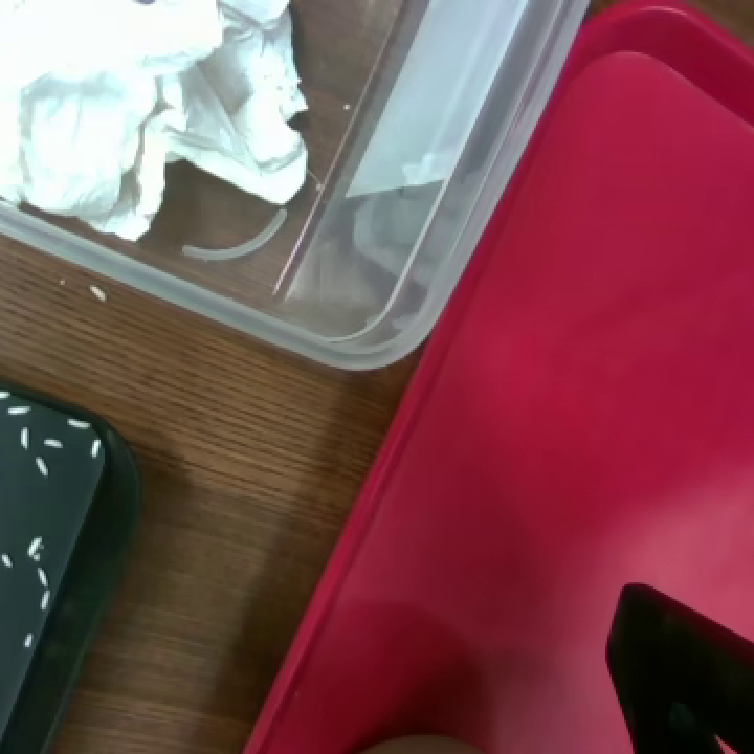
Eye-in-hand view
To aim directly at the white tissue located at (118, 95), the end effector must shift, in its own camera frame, up.
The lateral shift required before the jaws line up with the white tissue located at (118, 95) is 4.4 cm left.
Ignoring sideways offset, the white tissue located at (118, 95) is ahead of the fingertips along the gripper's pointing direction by 12.4 cm.
